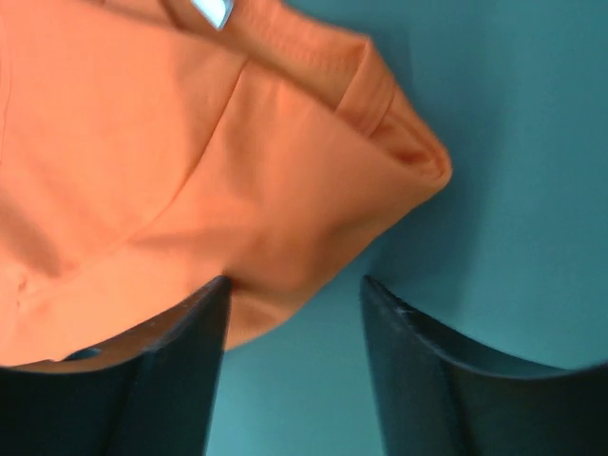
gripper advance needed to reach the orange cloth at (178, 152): 3.7 cm
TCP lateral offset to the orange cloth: left 4.6 cm
